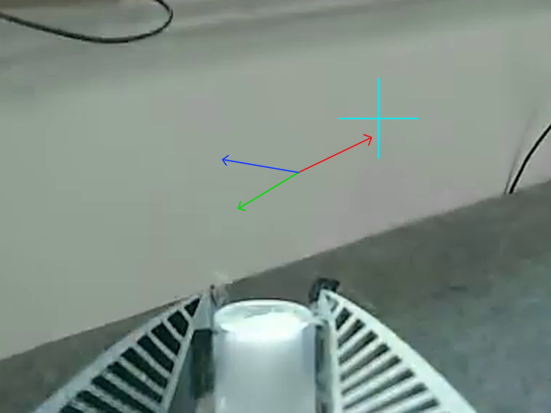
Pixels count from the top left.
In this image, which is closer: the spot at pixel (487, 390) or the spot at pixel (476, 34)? spot at pixel (487, 390)
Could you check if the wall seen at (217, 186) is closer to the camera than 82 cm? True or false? true
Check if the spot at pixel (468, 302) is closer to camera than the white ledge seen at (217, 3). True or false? false
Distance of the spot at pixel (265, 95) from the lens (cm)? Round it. 49
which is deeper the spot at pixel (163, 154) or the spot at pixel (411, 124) spot at pixel (411, 124)
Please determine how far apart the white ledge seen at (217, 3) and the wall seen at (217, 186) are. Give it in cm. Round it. 15
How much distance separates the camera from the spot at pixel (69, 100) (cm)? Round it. 41
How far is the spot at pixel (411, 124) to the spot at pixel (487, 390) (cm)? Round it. 24
